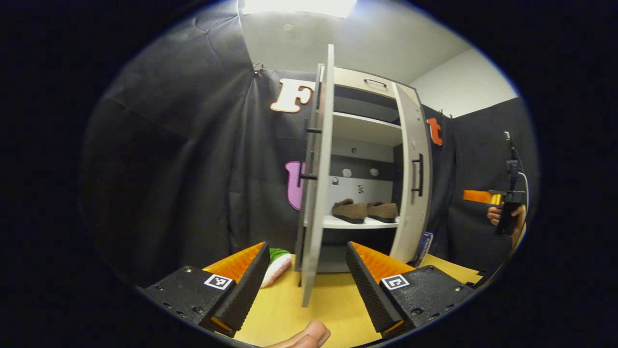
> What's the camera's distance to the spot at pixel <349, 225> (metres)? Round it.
0.48 m
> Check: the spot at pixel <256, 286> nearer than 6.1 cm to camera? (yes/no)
No
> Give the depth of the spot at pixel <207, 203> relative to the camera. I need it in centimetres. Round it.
54 cm
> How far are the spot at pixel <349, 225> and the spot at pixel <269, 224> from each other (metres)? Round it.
0.49 m
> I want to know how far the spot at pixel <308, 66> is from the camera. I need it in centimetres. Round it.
138 cm
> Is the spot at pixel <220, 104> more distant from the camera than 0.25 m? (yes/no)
Yes
